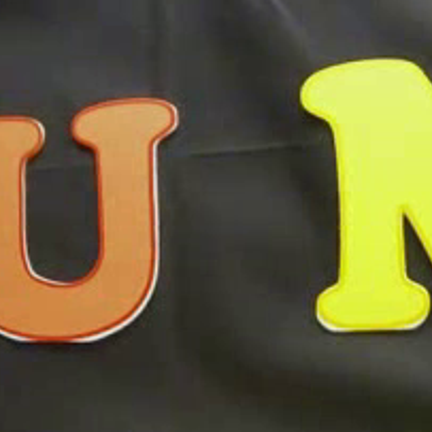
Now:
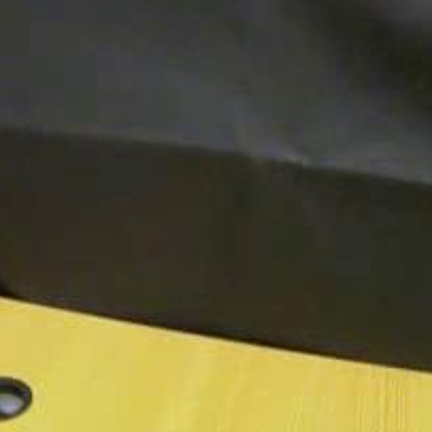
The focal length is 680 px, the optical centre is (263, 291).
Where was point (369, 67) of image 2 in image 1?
[245, 395]
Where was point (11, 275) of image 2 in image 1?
out of view
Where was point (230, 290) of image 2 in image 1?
out of view
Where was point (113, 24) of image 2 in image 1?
[78, 379]
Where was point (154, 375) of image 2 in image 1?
out of view
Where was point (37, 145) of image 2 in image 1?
out of view
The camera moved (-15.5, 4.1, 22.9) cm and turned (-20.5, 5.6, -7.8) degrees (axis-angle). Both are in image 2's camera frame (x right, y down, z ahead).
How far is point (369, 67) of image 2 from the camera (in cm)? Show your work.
Same point in image 1: (245, 395)
Lens distortion: too large to triangulate
Estimated depth: about 43.6 cm
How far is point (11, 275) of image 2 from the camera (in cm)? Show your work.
Same point in image 1: out of view, so can't triangulate
Estimated depth: about 57.9 cm
